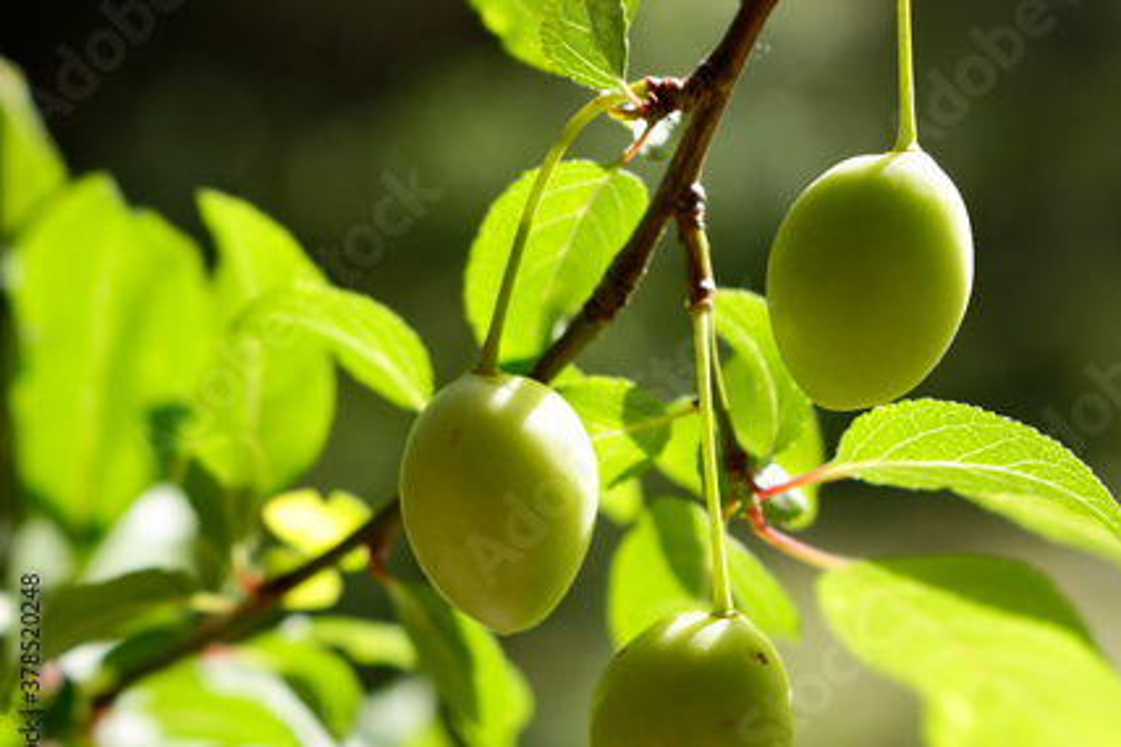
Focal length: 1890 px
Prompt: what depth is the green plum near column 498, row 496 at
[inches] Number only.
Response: 8.2

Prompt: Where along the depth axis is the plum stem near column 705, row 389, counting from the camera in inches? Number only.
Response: 8.9

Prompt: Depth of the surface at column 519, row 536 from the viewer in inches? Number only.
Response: 8.3

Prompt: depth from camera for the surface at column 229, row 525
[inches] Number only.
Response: 12.5

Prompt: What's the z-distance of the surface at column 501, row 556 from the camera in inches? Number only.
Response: 8.2

